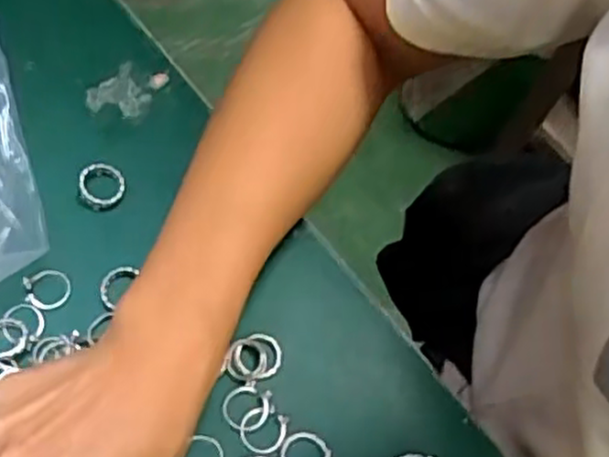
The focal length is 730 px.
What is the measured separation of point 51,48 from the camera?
1.366 feet

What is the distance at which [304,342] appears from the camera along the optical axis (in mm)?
353

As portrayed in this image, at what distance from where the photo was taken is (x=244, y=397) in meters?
0.338

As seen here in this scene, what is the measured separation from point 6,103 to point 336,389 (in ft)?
0.661

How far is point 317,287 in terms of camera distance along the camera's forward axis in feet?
1.202

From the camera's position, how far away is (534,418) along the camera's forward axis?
0.375 m

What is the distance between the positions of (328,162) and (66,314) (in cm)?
14.5

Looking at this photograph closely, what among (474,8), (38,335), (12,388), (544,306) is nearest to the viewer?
(12,388)

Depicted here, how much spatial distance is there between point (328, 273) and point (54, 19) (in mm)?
220

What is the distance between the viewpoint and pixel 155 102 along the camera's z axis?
0.405m

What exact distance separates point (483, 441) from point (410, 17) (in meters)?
0.185

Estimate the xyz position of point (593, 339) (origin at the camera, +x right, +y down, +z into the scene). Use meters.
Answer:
(0.096, 0.040, 0.269)

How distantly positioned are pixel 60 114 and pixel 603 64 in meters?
0.256

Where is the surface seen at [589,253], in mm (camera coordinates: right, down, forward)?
(93, 10, 271)

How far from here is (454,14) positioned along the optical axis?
11.96 inches

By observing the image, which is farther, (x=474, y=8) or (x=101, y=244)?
(x=101, y=244)

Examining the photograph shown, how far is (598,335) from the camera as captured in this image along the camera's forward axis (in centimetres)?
26.7

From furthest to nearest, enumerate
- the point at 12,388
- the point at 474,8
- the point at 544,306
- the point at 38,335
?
the point at 544,306 > the point at 38,335 > the point at 474,8 > the point at 12,388

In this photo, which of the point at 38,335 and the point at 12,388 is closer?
the point at 12,388

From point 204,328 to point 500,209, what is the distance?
0.358 m

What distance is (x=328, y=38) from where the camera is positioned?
343 mm

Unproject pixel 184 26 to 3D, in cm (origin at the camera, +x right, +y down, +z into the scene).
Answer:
(-22.7, -36.5, 138.5)

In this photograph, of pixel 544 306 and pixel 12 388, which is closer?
pixel 12 388
